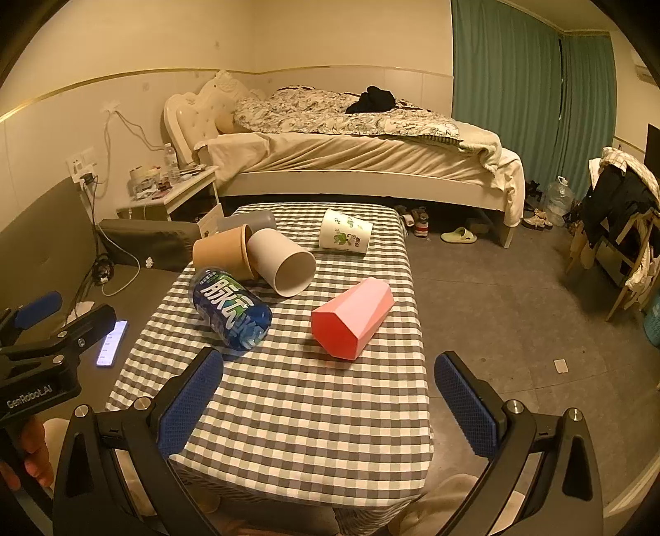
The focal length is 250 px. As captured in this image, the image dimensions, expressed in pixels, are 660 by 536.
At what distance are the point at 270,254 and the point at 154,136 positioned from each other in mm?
1390

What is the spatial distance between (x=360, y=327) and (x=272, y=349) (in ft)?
0.367

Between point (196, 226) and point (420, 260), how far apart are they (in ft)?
3.373

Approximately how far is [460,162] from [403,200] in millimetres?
448

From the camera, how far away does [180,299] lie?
1.161 feet

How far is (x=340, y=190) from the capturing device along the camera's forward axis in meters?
1.276

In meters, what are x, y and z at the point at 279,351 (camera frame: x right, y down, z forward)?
(-0.058, 0.087, 0.286)

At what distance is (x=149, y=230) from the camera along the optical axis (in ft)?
2.325

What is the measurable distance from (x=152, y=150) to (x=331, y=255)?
1.368 metres

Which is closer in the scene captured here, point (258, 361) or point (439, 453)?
point (258, 361)

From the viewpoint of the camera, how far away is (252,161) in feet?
4.098

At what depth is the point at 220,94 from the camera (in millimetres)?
1409

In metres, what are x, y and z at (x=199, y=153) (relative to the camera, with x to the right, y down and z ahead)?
(-0.781, -0.744, 1.261)

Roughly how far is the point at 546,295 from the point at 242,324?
1.453m

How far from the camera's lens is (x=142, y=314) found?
58.5 centimetres

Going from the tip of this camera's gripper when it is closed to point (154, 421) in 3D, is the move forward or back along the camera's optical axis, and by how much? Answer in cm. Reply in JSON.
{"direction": "back", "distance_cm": 7.4}

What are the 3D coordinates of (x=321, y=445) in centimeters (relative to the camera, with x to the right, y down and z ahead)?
(-0.7, 15.7, 20.0)

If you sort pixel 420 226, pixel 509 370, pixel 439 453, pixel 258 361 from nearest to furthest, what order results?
pixel 258 361 → pixel 439 453 → pixel 509 370 → pixel 420 226

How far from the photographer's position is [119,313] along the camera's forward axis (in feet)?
1.897

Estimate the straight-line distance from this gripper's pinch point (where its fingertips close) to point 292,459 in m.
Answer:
0.148

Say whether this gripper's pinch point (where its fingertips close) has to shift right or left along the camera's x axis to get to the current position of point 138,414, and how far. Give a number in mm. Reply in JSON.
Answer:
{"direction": "left", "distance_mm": 62}

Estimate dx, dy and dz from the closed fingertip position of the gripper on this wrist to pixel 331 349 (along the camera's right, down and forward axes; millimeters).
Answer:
(2, 43, 143)

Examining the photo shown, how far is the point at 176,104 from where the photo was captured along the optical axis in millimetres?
1033

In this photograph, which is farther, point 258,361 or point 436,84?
point 436,84

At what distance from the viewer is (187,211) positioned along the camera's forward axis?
123.6cm

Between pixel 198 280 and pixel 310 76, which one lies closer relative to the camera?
pixel 198 280

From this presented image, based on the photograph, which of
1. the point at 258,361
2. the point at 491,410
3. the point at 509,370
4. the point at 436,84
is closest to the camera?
the point at 491,410
